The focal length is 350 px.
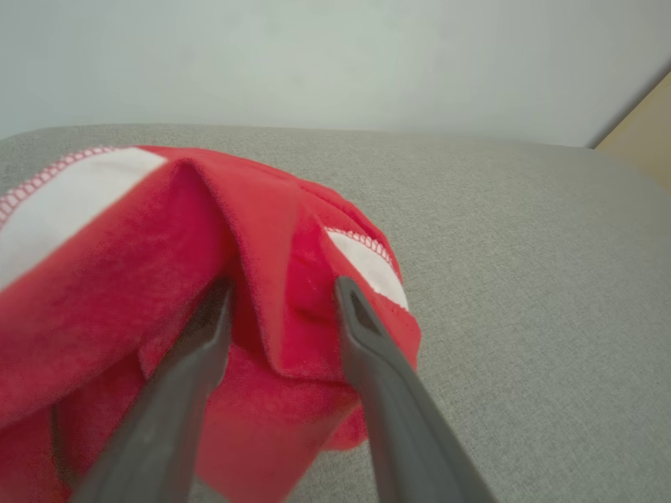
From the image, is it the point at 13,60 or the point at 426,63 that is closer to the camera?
the point at 13,60

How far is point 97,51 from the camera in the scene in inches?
11.93

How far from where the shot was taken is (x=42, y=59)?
11.33 inches

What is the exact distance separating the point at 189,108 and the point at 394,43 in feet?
0.818

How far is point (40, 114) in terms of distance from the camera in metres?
0.316

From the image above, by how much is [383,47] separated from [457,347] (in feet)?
1.191

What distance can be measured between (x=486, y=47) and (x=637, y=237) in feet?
0.950

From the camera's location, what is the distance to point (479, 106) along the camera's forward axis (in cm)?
54.6

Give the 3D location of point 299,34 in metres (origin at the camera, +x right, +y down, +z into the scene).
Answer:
(-0.039, -0.228, 0.372)

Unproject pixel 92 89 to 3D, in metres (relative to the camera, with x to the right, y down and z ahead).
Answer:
(-0.243, -0.164, 0.323)

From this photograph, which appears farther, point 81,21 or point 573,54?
point 573,54

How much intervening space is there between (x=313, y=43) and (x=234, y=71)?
0.299ft

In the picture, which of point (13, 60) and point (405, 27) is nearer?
point (13, 60)

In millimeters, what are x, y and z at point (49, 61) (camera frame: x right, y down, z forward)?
(-264, -178, 291)

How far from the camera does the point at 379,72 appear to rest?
44.3 centimetres

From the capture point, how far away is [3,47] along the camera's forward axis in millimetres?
268

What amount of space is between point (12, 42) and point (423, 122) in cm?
48.4

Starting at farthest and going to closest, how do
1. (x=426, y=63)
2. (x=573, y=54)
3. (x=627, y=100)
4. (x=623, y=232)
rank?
1. (x=627, y=100)
2. (x=573, y=54)
3. (x=426, y=63)
4. (x=623, y=232)

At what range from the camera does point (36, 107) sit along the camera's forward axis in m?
0.311

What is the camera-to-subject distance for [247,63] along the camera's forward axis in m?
0.371

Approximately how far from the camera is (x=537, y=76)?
0.544m

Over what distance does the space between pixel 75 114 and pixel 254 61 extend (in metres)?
0.195

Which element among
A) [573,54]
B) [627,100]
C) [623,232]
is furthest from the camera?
[627,100]
